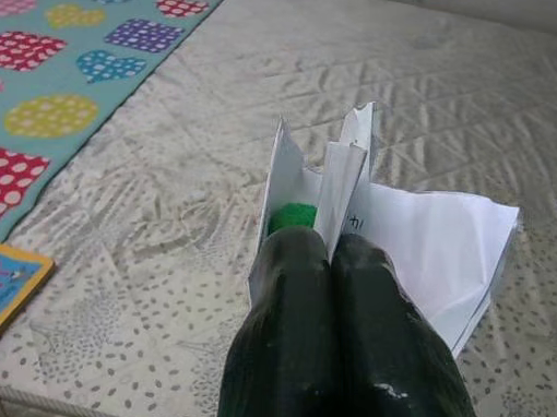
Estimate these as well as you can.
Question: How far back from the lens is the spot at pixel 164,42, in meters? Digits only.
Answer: 0.960

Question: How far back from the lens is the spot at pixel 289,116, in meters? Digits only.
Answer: 0.806

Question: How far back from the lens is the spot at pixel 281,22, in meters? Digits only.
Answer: 1.112

